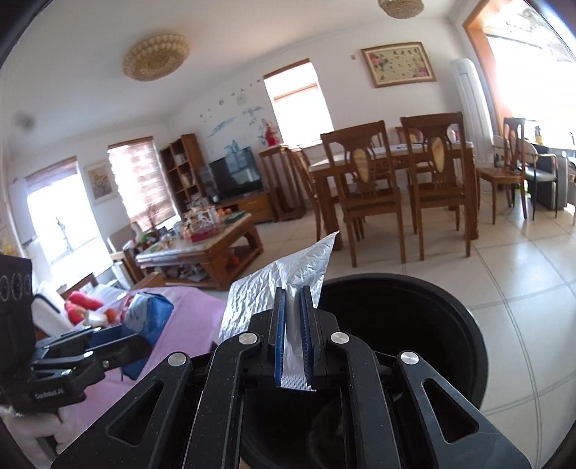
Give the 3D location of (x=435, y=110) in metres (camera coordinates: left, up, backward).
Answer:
(-2.151, 1.833, -2.419)

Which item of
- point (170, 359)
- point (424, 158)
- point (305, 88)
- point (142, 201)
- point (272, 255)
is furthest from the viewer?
point (142, 201)

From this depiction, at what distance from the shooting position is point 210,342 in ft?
0.935

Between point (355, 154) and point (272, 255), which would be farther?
point (272, 255)

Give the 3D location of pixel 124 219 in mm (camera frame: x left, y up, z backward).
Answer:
(2903, 286, -3255)

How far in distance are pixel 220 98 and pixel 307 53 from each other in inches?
69.72

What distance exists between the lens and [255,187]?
3665 mm

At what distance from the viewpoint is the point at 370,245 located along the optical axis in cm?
194.8

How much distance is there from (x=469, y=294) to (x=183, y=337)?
1.454 m

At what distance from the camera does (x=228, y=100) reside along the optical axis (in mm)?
3493

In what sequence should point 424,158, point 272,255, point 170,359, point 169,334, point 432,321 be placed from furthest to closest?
point 272,255, point 424,158, point 169,334, point 432,321, point 170,359

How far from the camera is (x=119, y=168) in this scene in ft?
10.483

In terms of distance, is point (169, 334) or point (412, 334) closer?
point (412, 334)

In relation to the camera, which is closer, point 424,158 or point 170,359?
point 170,359

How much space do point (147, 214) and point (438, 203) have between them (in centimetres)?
441.5

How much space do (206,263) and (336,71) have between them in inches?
126.20

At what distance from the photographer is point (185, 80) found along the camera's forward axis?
2877 millimetres

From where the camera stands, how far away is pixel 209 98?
3.579 metres

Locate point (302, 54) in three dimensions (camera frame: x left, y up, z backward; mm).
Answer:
(-229, 2866, -2753)

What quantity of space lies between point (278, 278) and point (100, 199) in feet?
13.897

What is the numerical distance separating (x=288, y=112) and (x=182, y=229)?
2444 millimetres

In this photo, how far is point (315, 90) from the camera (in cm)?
301.1

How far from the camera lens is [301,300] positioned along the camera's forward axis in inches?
4.51
